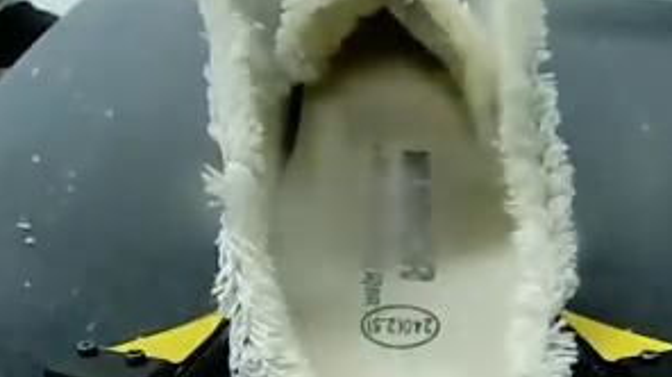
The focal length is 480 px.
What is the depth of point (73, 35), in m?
0.28
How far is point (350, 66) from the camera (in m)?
0.15
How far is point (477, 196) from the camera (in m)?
0.13
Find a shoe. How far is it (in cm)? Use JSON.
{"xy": [396, 69], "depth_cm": 15.4}
